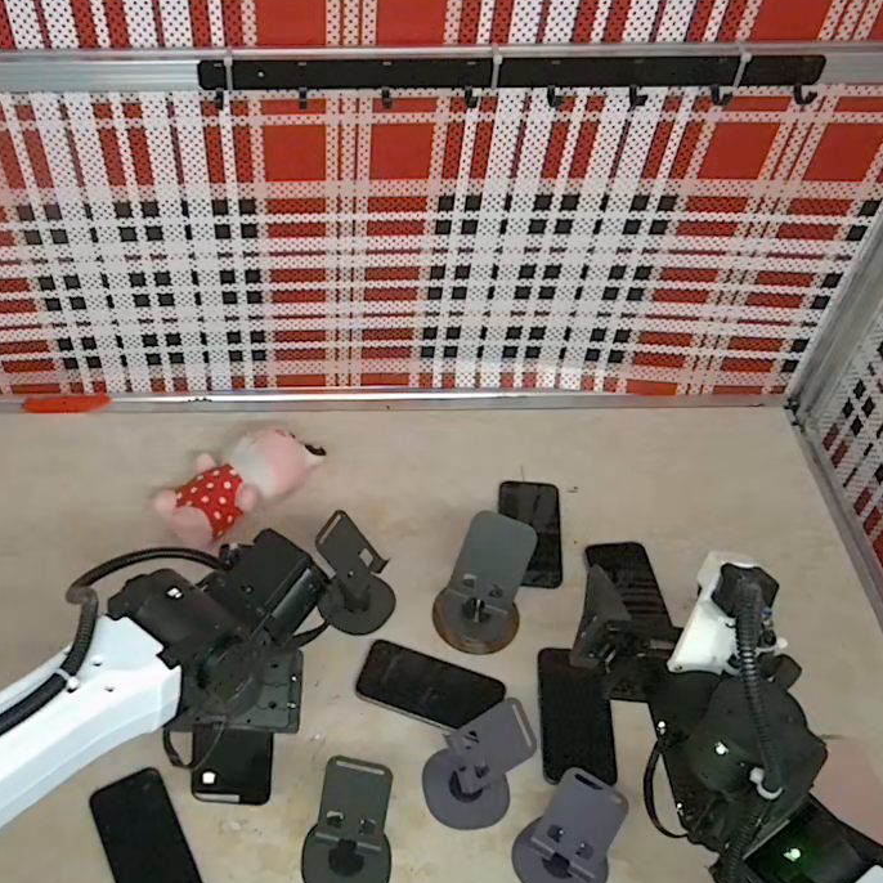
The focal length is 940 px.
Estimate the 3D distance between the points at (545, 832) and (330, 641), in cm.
30.1
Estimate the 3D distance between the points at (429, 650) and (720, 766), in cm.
43.2
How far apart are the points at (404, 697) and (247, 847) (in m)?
0.22
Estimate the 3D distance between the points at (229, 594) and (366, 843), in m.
0.31
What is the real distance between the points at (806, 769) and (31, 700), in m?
0.45
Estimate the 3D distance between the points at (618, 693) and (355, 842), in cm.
26.8
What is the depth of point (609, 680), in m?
0.71
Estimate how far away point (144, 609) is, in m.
0.58
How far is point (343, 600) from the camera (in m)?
1.02
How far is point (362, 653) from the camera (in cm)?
99.5
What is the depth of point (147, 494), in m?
1.08
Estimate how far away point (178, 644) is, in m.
0.56
